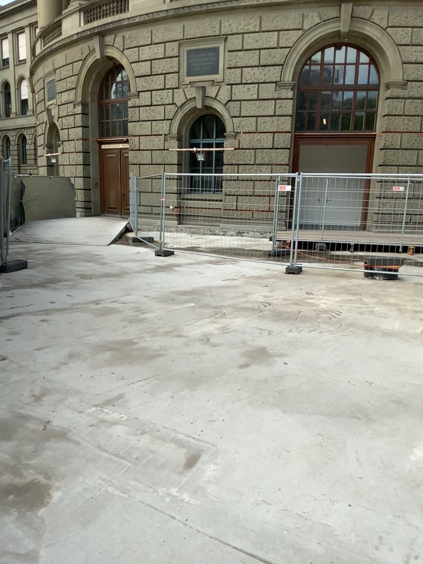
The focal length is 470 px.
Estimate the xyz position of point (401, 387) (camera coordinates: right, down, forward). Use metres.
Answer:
(1.49, 0.85, 3.69)

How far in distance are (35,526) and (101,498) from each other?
31 centimetres

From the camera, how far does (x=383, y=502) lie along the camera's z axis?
7.41 ft

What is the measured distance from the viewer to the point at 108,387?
11.3 feet

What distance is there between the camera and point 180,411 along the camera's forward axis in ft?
10.2

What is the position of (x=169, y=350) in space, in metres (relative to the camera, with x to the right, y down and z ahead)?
(-0.40, 0.65, 4.35)

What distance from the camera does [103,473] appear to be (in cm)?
238

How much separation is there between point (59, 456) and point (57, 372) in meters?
1.28

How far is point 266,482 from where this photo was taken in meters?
2.36

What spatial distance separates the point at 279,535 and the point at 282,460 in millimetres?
588

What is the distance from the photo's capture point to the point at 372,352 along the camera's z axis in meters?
4.50

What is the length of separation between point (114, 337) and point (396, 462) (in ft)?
9.55

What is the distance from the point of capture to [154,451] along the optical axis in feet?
8.52

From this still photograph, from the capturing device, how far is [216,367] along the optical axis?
3.95 m

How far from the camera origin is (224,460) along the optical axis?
2539 millimetres

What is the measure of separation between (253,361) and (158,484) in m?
1.97

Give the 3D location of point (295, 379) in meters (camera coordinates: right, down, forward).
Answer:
(0.67, 0.80, 3.77)
